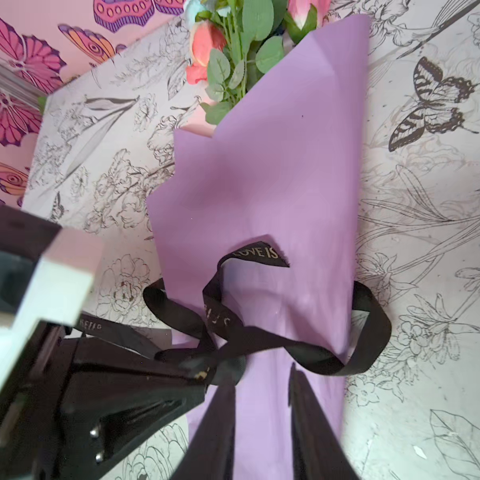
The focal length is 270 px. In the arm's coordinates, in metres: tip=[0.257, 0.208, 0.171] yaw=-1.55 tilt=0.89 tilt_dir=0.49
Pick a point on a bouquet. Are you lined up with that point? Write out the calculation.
Bouquet: pixel (242, 32)
Spot straight below the gripper: (342, 351)
Error right in the image ≈ -0.069 m
Error up in the image ≈ 0.297 m
Image right, in the arm's axes = (cos(yaw), sin(yaw)) = (cos(-1.55), sin(-1.55)) = (0.021, -1.000)
Image up, in the arm's axes = (-sin(yaw), cos(yaw)) = (1.000, 0.021)
Move = error right × image right + error up × image up = -0.069 × (0.021, -1.000) + 0.297 × (1.000, 0.021) = (0.296, 0.075) m
New position = tip + move = (0.257, 0.208) + (0.296, 0.075) = (0.553, 0.283) m
Distance to move = √(0.296² + 0.075²) = 0.305 m
Lined up (within 0.02 m)? 0.305 ≥ 0.02, so no
